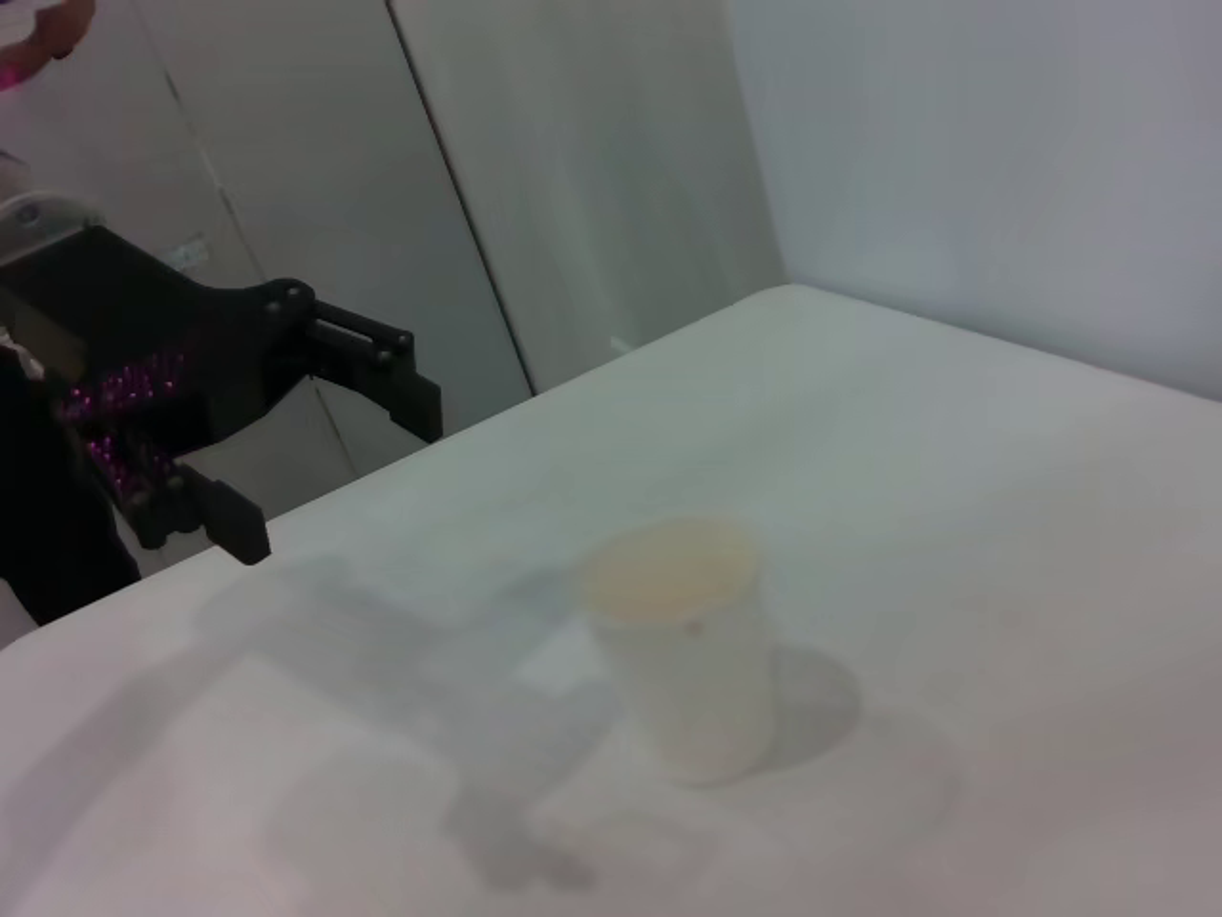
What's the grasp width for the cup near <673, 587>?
Probably around 2.4 in.
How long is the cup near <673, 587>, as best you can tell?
Somewhere around 4.0 in.
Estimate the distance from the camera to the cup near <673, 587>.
I'd say 17.5 in.
